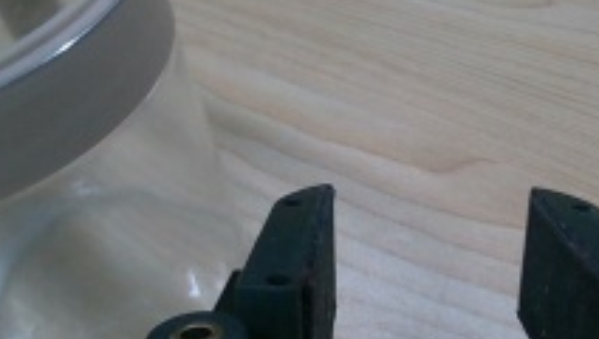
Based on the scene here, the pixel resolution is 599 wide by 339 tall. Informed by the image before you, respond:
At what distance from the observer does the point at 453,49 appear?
23.2 centimetres

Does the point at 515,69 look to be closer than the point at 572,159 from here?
No

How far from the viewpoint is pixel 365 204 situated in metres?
0.184

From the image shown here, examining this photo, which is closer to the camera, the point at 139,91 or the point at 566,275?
the point at 566,275

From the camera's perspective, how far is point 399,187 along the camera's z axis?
18.7cm

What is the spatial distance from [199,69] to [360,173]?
86 mm

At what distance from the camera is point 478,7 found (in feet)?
0.814

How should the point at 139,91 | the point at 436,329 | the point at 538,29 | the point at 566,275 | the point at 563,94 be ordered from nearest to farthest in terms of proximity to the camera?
the point at 566,275
the point at 139,91
the point at 436,329
the point at 563,94
the point at 538,29

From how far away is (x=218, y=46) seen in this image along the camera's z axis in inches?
10.01

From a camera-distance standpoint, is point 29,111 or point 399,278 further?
point 399,278

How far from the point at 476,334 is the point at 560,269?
69 mm

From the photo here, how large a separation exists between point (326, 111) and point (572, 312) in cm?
14.5

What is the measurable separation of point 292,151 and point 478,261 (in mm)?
73

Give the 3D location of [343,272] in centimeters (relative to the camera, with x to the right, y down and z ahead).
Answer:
(1.2, 2.9, 16.8)

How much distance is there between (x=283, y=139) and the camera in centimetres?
21.0

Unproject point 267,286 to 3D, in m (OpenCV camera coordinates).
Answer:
(-0.004, 0.014, 0.074)

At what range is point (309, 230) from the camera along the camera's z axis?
89 mm

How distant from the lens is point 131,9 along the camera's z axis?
10.2 cm

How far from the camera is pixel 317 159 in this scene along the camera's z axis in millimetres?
201

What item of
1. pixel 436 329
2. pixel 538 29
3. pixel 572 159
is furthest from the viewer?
pixel 538 29

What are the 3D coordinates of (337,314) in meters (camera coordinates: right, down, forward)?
(0.010, 0.038, 0.159)

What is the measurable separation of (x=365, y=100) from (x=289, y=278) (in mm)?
149

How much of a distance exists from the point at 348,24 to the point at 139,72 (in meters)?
0.160
